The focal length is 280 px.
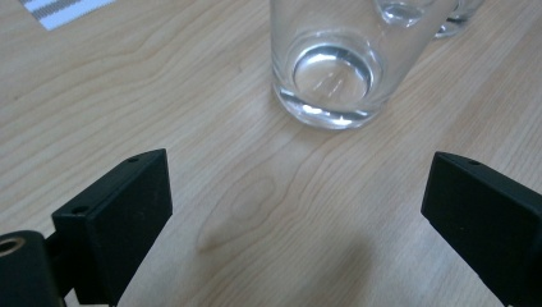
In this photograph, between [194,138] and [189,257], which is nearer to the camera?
[189,257]

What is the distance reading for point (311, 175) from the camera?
5.27 inches

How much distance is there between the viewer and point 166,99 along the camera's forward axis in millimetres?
153

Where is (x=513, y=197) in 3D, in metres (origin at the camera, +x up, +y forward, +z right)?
(-0.010, 0.064, 0.057)

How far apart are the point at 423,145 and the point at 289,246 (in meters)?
0.087

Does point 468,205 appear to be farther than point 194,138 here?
No

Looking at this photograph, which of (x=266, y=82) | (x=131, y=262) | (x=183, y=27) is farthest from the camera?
(x=183, y=27)

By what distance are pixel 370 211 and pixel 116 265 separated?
0.102 m

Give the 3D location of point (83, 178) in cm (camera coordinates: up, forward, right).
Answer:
(-1.2, 13.0, -8.8)

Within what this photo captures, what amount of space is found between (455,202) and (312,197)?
2.34 inches

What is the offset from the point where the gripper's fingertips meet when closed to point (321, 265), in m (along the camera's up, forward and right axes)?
(-0.039, 0.002, 0.011)

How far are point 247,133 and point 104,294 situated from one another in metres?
0.095

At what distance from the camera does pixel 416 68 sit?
0.169m

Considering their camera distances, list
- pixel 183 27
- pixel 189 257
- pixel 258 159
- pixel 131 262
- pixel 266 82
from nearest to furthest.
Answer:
pixel 131 262
pixel 189 257
pixel 258 159
pixel 266 82
pixel 183 27

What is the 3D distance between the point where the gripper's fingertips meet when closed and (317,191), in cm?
2.3

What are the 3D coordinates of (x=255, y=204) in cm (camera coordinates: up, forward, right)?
(-2.3, 12.7, -0.7)

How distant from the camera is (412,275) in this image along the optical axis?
114mm

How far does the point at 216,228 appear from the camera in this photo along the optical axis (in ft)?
0.397

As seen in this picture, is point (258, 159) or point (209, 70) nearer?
point (258, 159)

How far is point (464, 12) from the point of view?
0.176 metres

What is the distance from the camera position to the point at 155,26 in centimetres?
18.1

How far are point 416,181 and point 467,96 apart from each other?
0.225ft

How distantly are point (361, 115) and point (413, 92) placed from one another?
41mm

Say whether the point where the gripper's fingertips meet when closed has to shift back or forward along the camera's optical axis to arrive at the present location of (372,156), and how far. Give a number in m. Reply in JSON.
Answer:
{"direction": "forward", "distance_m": 0.026}

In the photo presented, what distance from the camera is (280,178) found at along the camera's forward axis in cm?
13.3

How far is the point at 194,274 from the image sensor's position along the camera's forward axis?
0.112 meters

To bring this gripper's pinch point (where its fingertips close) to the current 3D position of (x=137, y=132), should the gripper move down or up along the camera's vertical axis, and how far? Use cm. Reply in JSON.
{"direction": "up", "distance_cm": 1.8}
